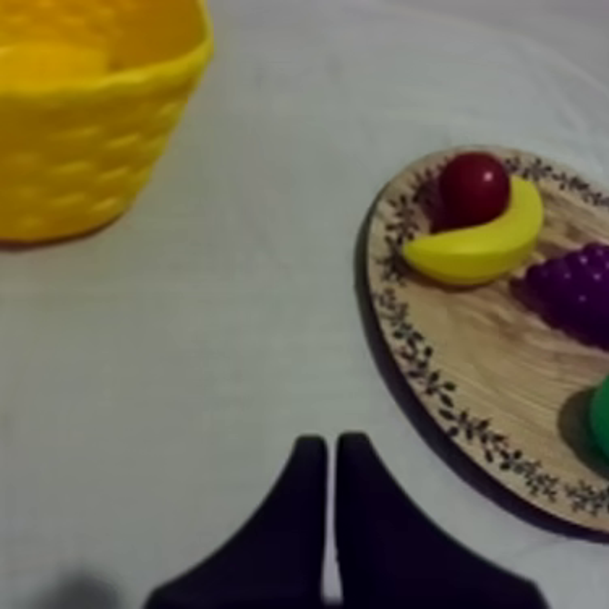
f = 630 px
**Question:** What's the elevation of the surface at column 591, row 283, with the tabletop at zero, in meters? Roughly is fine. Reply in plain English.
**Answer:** Measured up from the tabletop, the surface at column 591, row 283 is at 0.04 m.

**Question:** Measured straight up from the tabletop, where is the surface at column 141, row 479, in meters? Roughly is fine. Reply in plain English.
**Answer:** The surface at column 141, row 479 is 0.00 m above the tabletop.

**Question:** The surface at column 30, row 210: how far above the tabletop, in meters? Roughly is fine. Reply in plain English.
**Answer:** Relative to the tabletop, the height of the surface at column 30, row 210 is 0.04 m.

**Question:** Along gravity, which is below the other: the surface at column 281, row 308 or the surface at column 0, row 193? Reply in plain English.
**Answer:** The one that's lower is the surface at column 281, row 308.

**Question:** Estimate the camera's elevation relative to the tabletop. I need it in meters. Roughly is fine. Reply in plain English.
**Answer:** The lens's height over the tabletop is 0.28 m.

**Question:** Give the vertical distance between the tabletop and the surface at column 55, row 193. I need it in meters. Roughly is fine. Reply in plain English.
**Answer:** Relative to the tabletop, the height of the surface at column 55, row 193 is 0.05 m.

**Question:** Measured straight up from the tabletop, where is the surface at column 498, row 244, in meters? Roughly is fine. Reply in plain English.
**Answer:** Measured up from the tabletop, the surface at column 498, row 244 is at 0.04 m.

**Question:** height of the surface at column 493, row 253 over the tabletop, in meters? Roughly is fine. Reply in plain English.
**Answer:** Measured up from the tabletop, the surface at column 493, row 253 is at 0.03 m.

